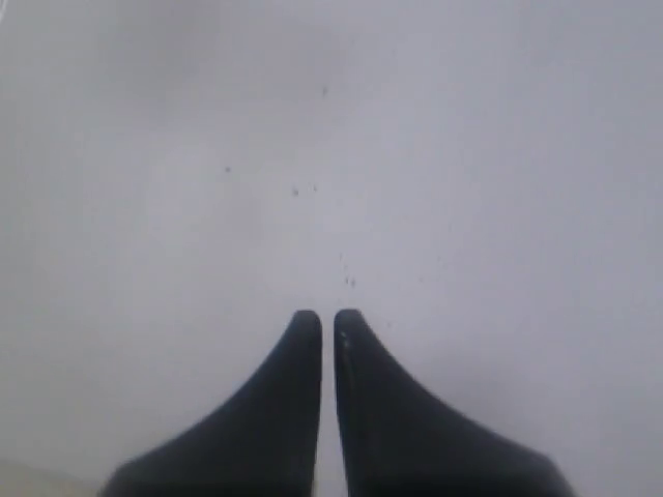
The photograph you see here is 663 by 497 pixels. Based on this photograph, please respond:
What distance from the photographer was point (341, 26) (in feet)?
1.193

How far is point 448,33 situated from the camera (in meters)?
0.353

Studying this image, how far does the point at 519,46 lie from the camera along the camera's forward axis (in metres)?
0.346

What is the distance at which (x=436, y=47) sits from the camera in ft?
1.160

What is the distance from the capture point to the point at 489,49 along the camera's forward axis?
0.348 m

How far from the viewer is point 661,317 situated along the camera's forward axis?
0.329 meters

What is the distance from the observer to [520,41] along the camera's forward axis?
1.135 feet

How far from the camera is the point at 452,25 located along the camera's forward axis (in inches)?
13.88

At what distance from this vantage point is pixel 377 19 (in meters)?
0.360
